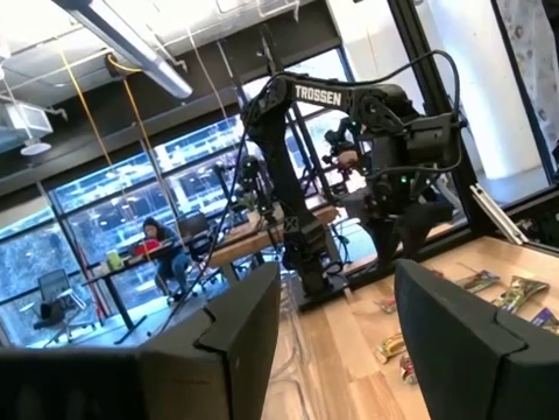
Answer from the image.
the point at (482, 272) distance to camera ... 58 centimetres
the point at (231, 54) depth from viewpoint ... 419 centimetres
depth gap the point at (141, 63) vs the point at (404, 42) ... 273 centimetres
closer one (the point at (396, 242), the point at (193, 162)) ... the point at (396, 242)
